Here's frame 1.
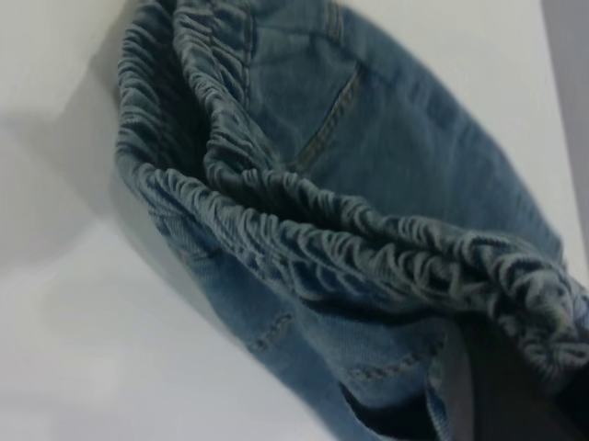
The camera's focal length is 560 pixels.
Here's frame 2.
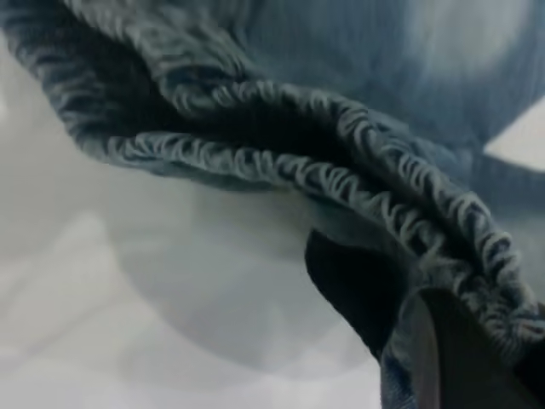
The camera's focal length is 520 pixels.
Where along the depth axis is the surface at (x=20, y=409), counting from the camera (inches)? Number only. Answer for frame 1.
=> 10.1
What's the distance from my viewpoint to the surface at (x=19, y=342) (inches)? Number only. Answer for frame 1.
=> 9.7
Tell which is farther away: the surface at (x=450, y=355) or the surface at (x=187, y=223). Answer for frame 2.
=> surface at (x=187, y=223)
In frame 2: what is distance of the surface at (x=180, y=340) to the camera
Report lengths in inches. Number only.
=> 12.6
